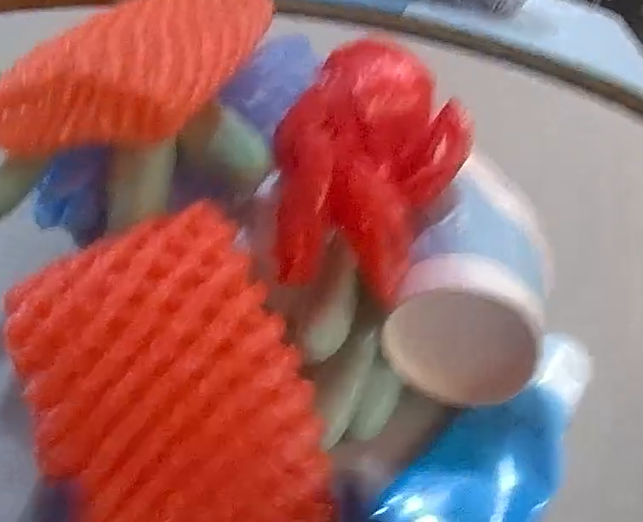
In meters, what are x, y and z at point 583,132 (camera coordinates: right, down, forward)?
(0.218, -0.111, 0.382)

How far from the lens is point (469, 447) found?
15.9 cm

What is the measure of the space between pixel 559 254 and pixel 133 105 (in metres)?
0.220

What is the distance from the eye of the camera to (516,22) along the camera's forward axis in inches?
25.58

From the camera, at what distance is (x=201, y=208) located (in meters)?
0.138

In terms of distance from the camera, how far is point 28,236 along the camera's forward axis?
0.243 m

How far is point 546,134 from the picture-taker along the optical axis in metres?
0.364

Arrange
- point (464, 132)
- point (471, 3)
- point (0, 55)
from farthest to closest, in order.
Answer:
1. point (471, 3)
2. point (0, 55)
3. point (464, 132)

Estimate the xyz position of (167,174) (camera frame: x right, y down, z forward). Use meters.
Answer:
(-0.043, -0.026, 0.145)

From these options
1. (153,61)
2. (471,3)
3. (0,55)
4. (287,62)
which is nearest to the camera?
(153,61)

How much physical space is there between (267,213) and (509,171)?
0.700 ft

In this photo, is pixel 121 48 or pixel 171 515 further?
pixel 121 48

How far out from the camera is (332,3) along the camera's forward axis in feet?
2.056

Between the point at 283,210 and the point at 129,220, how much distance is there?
0.144 feet

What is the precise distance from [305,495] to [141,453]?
1.56 inches

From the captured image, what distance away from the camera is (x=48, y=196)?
6.06 inches

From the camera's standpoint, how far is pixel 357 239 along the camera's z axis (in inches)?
5.54

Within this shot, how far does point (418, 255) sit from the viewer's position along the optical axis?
15.0 cm

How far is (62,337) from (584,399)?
0.191 meters

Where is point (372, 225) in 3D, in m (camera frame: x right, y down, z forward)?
(0.014, -0.009, 0.139)

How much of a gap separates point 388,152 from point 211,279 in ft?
0.208

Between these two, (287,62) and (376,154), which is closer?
(376,154)

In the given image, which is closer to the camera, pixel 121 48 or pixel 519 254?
pixel 121 48
